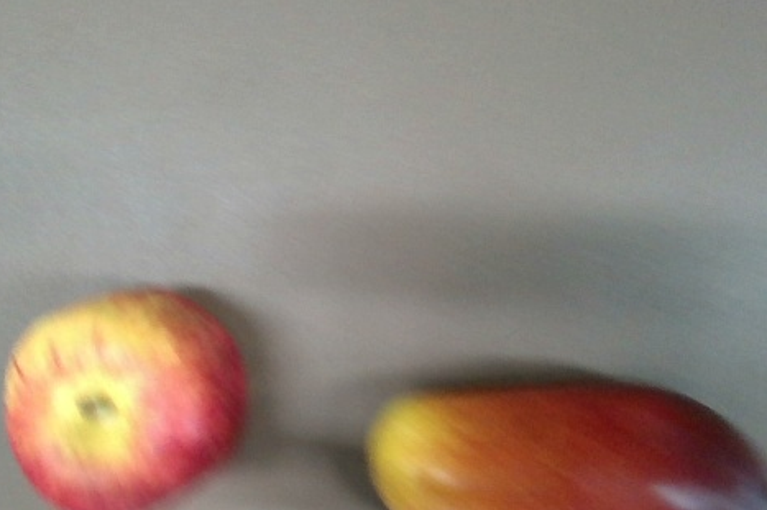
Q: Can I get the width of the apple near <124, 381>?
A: 7.3 cm
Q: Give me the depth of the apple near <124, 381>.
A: 17.6 cm
